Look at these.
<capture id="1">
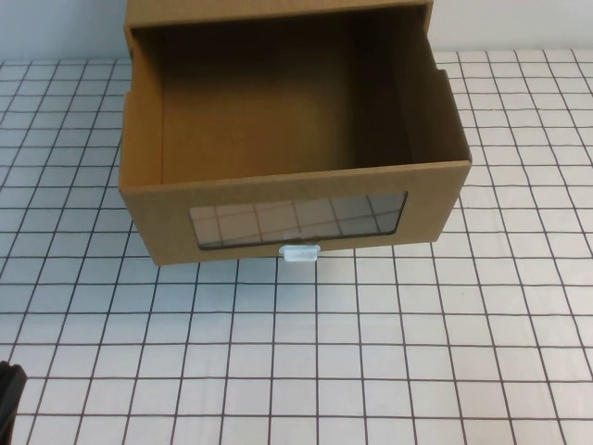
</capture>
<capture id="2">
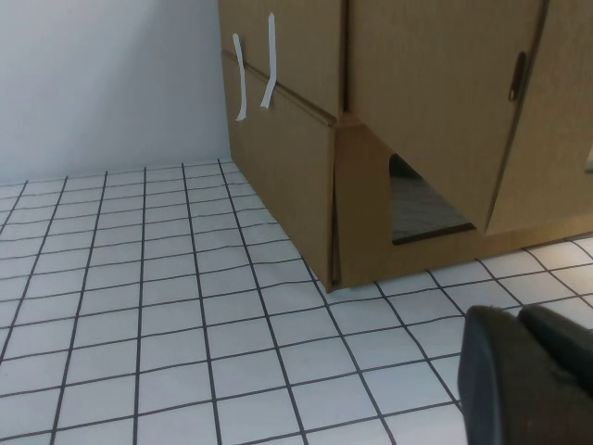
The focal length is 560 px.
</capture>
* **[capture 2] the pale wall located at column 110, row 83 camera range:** 0.673 meters
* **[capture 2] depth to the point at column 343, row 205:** 0.423 meters
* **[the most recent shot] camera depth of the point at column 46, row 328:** 0.429 meters
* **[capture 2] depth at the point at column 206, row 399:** 0.356 meters
